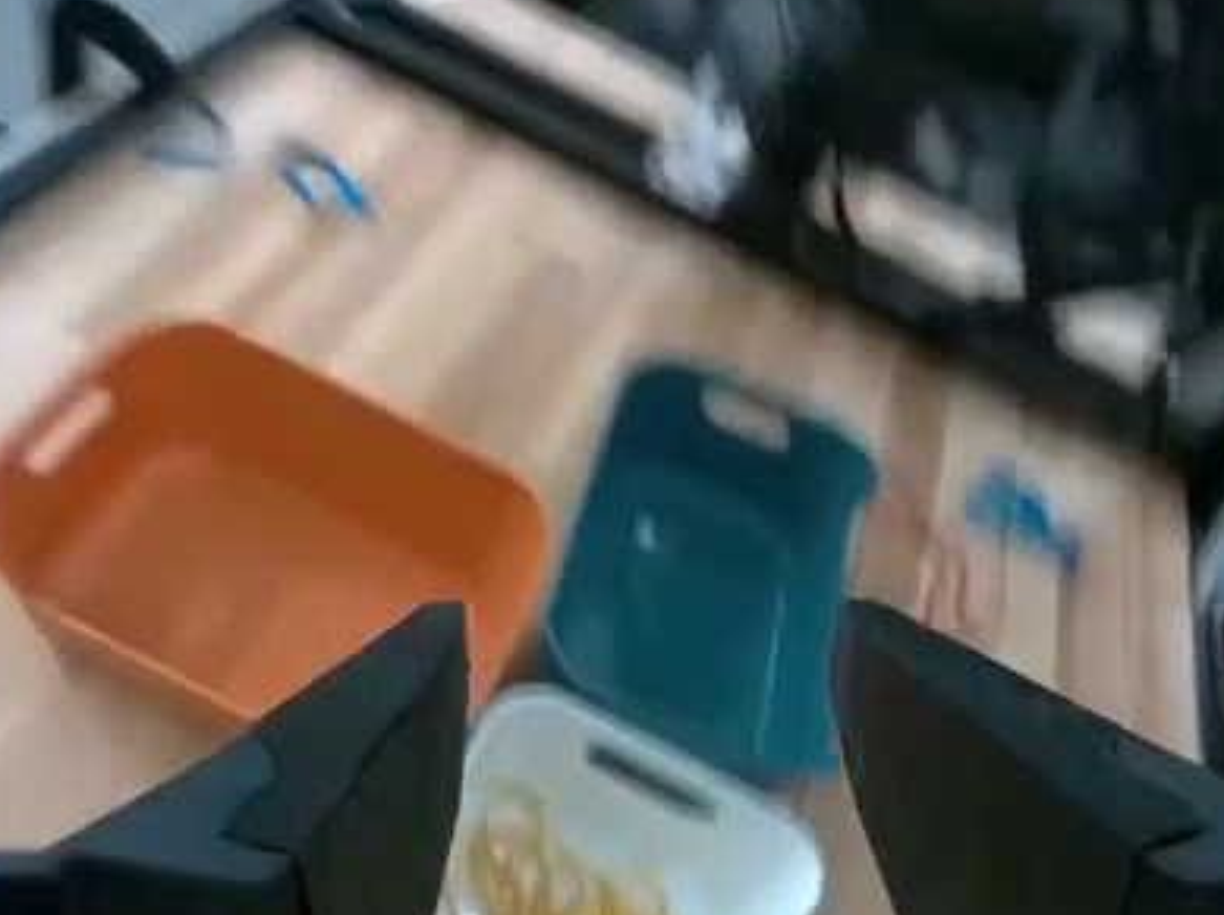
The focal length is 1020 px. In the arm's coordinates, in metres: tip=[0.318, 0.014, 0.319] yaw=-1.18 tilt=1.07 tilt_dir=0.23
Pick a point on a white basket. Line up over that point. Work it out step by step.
White basket: at (618, 866)
Where the gripper would land: below the picture
Gap right in the picture ≈ 0.107 m
Gap up in the picture ≈ 0.097 m
Picture right, in the arm's axes = (cos(yaw), sin(yaw)) = (cos(-1.18), sin(-1.18)) = (0.381, -0.925)
Picture up, in the arm's axes = (-sin(yaw), cos(yaw)) = (0.925, 0.381)
Move = gap right · picture right + gap up · picture up = 0.107 · (0.381, -0.925) + 0.097 · (0.925, 0.381) = (0.130, -0.062) m
Goal = tip + move = (0.318, 0.014) + (0.130, -0.062) = (0.448, -0.048) m
Distance to move = √(0.130² + (-0.062)²) = 0.144 m
Lined up before the move (within 0.02 m)? 0.144 ≥ 0.02, so no
